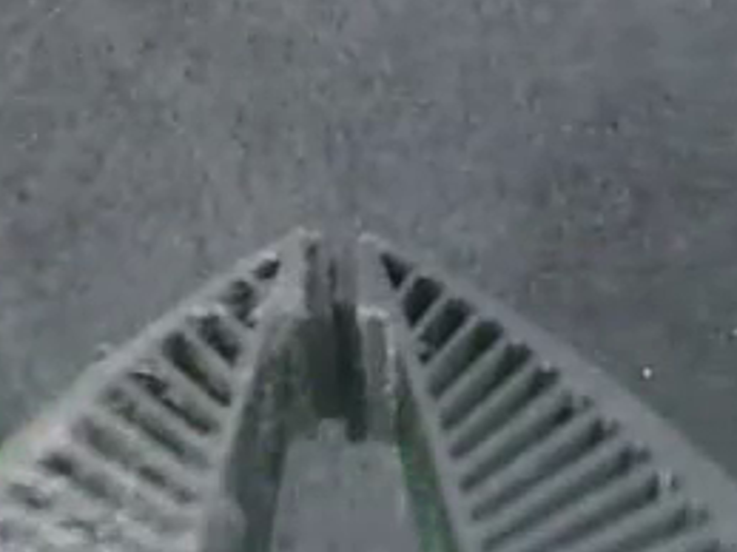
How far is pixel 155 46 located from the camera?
0.178m

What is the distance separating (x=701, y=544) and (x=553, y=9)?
0.095 m

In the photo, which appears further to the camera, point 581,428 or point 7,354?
point 7,354

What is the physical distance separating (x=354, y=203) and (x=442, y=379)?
0.201ft

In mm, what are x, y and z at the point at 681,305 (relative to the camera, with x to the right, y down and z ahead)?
(40, 4, 165)

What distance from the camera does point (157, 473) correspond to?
0.102m

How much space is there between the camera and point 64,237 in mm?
177

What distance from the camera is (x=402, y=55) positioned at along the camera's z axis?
17.3cm

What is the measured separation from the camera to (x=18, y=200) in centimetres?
17.9

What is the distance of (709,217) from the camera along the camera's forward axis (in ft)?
0.541

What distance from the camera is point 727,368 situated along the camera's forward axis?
0.163 metres

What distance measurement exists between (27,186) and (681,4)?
0.301ft

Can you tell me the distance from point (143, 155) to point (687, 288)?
0.074 m

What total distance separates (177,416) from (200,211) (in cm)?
7.0

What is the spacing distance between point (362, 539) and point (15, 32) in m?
0.083

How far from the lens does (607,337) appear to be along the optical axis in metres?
0.166

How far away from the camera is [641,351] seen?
0.541ft

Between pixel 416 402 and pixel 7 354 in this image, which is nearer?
pixel 416 402

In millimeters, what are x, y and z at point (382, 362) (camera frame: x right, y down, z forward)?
(1, 8, 121)

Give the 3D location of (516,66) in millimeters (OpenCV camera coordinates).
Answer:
(20, -28, 170)
